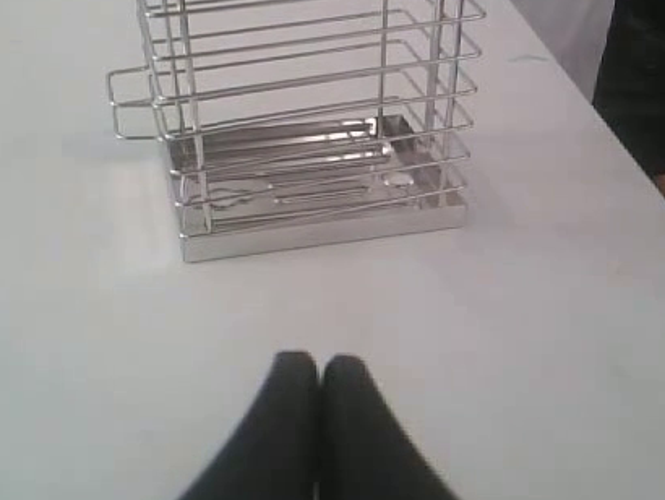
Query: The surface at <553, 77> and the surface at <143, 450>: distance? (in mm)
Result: Roughly 404 mm.
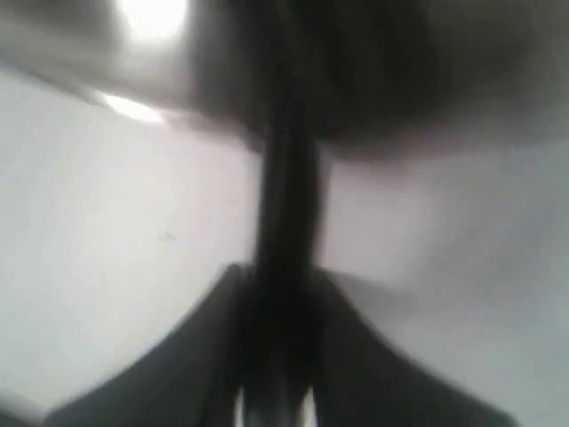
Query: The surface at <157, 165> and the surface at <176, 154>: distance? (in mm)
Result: Roughly 7 mm.
